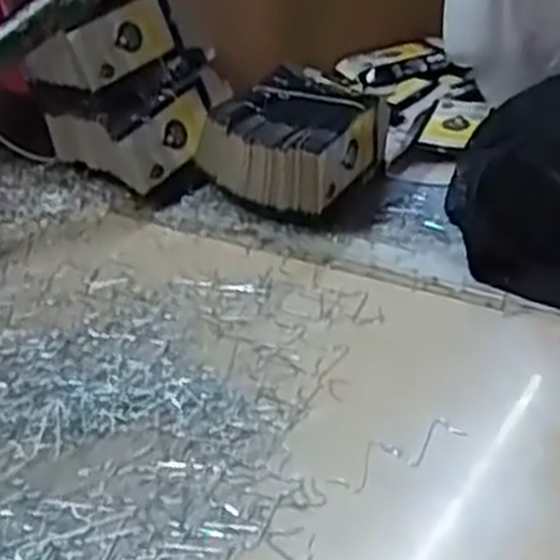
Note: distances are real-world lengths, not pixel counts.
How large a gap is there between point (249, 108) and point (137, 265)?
139mm

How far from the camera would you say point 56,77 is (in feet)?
2.258

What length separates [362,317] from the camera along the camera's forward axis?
1.800ft

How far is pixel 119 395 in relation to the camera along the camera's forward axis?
515mm

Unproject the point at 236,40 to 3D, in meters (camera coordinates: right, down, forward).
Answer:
(-0.044, -0.238, 0.908)

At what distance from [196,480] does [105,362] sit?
0.390 ft

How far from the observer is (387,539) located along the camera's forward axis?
410 millimetres

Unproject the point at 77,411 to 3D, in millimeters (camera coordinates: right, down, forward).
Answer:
(-110, 72, 508)

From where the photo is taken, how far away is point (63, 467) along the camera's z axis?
0.477 meters

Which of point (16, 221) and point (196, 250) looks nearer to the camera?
point (196, 250)

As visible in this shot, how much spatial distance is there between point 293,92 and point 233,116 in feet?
0.185

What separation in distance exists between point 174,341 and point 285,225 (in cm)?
13.4

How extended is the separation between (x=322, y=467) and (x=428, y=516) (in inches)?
2.32

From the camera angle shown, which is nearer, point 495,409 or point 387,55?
point 495,409

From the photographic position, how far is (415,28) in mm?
920

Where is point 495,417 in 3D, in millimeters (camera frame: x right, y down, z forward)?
(109, 69, 461)

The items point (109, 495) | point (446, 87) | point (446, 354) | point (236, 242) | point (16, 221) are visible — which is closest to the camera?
point (109, 495)

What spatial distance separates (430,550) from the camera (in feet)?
1.320

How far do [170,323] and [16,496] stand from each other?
0.496 ft

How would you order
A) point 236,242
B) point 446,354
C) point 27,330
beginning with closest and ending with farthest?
point 446,354
point 27,330
point 236,242

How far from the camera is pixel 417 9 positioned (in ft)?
2.968

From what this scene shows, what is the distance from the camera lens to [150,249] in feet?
2.161

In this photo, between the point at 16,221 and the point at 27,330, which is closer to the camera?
the point at 27,330
